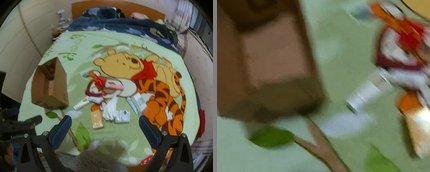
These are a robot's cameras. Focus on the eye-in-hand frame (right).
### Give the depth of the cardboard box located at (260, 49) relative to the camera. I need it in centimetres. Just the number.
38.0

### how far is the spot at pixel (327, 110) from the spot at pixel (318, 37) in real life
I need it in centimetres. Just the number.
13.9

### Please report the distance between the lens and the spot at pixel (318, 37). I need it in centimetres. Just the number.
37.4

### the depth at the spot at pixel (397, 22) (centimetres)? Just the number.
37.2

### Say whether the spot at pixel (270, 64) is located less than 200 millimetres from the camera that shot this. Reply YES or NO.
NO

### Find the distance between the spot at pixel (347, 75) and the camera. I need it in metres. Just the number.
0.348

